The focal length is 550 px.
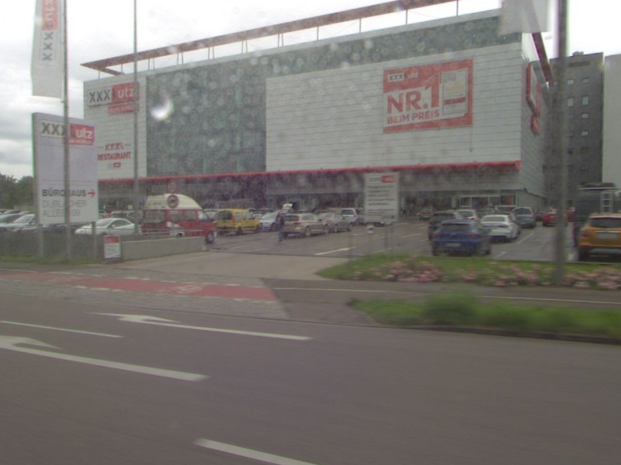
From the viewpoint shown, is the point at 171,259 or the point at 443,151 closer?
the point at 171,259

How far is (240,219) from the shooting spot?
37.9 meters

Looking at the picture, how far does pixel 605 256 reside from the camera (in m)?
19.4

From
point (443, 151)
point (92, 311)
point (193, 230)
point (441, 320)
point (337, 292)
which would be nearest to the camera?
point (441, 320)

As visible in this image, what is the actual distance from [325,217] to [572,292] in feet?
91.4

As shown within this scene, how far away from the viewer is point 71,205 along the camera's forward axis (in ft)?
71.8

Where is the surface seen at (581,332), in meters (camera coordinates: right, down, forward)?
(3.76, 1.35, 8.12)

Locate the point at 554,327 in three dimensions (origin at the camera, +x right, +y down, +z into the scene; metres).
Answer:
(3.45, 1.31, 8.25)

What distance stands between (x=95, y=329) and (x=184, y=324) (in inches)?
58.8

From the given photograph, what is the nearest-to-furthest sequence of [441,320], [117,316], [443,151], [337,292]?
[441,320], [117,316], [337,292], [443,151]

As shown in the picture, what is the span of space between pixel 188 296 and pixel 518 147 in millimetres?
63586

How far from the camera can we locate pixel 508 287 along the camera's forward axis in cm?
1307

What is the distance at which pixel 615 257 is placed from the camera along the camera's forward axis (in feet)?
63.9

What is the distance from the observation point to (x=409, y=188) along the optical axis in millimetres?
74495

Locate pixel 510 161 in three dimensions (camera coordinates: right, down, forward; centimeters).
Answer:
(2391, -829, 6909)

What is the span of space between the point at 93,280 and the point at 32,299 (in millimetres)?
3111

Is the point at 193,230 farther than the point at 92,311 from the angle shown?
Yes

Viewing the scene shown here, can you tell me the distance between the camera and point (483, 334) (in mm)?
8472

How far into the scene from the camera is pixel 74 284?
1451cm

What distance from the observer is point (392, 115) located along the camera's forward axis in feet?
246

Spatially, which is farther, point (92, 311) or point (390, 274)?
point (390, 274)

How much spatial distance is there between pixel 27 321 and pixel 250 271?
884cm

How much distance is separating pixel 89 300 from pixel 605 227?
1645cm
